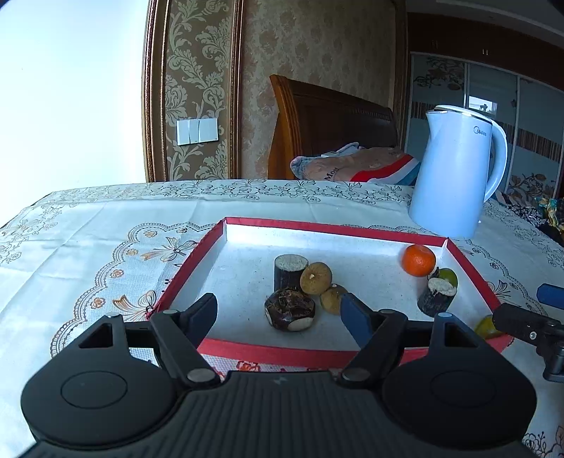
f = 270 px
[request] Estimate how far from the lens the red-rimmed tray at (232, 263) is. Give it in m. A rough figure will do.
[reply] 0.31 m.
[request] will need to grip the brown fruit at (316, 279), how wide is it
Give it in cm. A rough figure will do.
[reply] 3 cm.
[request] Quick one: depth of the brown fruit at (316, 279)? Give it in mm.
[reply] 227 mm.
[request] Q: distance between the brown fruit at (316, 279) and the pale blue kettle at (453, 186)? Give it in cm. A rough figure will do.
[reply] 34 cm.
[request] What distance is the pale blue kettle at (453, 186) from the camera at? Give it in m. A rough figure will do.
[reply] 0.38 m.
